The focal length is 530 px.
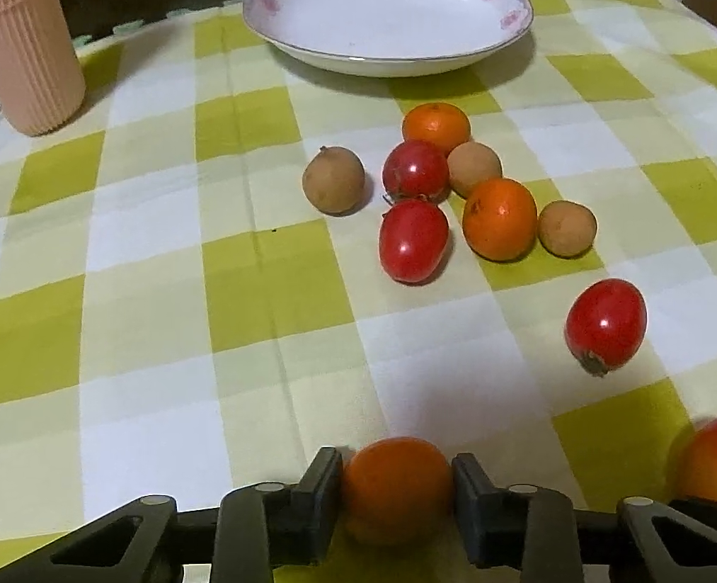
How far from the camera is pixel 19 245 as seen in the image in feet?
0.764

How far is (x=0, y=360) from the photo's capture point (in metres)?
0.194

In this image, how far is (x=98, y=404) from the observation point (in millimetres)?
183

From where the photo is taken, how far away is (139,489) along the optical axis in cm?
16.4

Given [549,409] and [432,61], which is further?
[432,61]

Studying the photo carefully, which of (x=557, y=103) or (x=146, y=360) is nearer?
(x=146, y=360)

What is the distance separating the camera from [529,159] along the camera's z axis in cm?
25.9

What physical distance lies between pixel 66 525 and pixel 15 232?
0.162 m

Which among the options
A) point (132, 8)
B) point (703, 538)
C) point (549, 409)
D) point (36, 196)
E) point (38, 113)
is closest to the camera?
point (703, 538)

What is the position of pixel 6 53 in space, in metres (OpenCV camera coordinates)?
(-0.205, -0.142, 0.234)

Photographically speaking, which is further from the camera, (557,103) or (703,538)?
(557,103)

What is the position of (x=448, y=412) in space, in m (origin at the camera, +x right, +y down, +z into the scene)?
(0.031, 0.042, 0.181)

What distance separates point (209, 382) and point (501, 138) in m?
0.192

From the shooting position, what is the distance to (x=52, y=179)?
263 millimetres

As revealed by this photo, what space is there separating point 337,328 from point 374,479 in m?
0.079

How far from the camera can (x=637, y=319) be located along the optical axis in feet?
0.578

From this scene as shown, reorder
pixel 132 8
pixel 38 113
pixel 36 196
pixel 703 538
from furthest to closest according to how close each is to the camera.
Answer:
pixel 132 8 → pixel 38 113 → pixel 36 196 → pixel 703 538

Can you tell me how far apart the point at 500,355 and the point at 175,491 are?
0.419ft

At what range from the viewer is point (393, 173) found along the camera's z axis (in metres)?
0.228

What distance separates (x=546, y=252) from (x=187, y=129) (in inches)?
7.97

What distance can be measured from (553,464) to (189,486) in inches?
4.97

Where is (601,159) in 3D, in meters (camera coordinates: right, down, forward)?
(0.129, -0.074, 0.259)

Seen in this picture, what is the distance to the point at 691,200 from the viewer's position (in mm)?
241
